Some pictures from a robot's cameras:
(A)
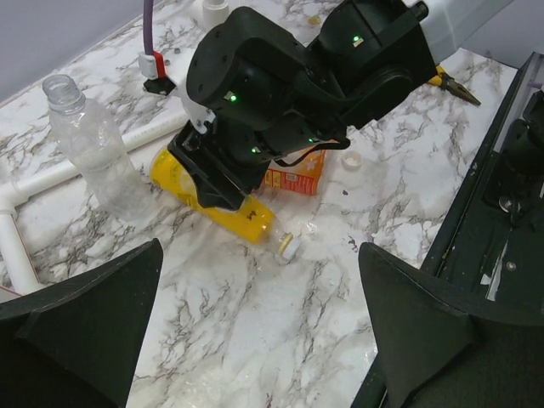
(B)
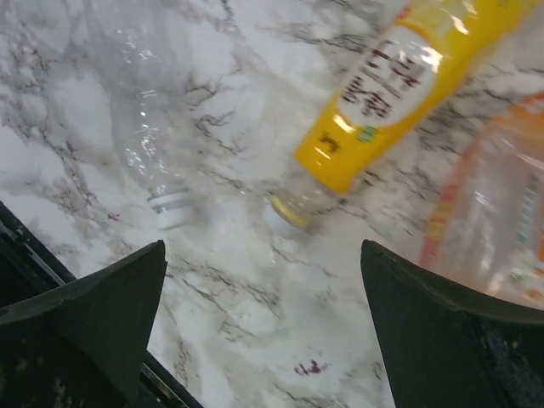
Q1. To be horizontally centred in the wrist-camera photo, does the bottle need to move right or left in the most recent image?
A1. Left

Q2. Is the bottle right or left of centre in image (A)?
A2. Left

